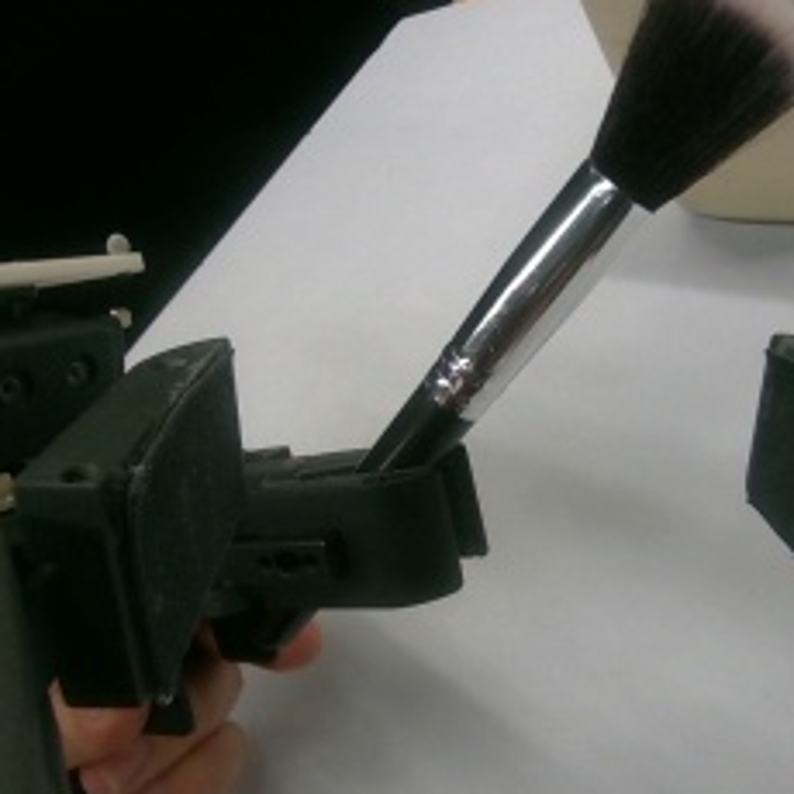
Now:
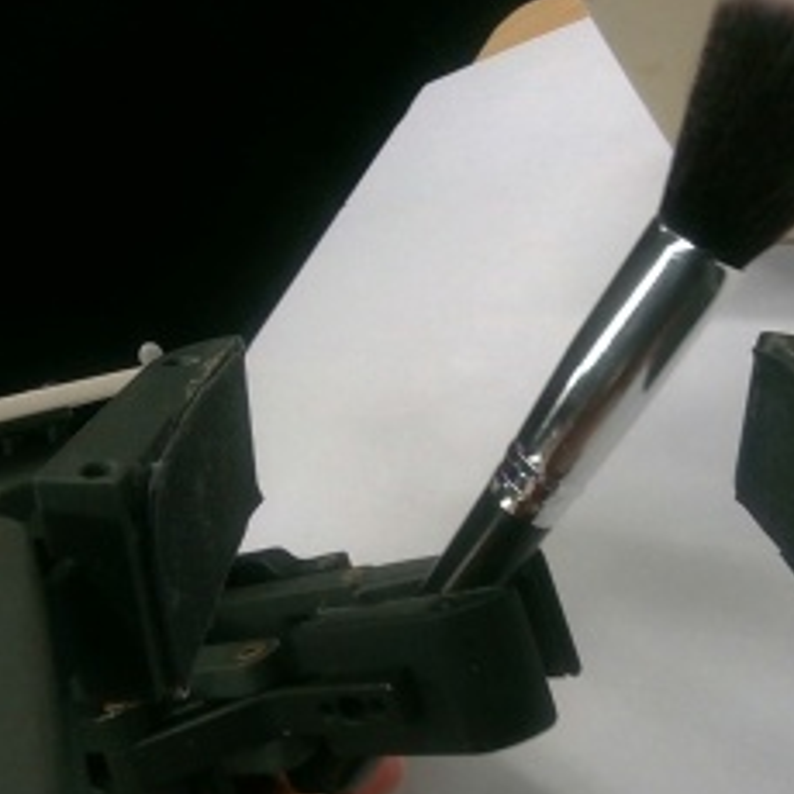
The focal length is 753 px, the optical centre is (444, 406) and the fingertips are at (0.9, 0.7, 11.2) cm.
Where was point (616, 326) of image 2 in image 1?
[544, 250]
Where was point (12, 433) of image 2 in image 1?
out of view
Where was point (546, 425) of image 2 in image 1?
[477, 332]
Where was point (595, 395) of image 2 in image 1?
[522, 306]
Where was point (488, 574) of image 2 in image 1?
[417, 458]
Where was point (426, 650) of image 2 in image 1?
[356, 517]
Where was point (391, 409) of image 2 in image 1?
[341, 336]
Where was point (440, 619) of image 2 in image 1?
[371, 489]
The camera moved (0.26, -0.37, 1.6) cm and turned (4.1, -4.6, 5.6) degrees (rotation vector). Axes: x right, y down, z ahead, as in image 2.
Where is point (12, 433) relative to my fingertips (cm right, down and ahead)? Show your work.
Same point in image 1: out of view, so can't triangulate
Depth by eye ≈ 16.7 cm
Right of the camera = (x - centre x) * depth / focal length = (12 - 444) * 16.7 / 753 = -9.6 cm
Down from the camera = (y - centre y) * depth / focal length = (433 - 406) * 16.7 / 753 = 0.6 cm
From the fingertips = (right, down, depth) - fingertips = (-9.6, 0.6, 16.7) - (0.9, 0.7, 11.2) = (-10.5, -0.1, 5.5) cm
Would the fingertips close on that exact spot? no
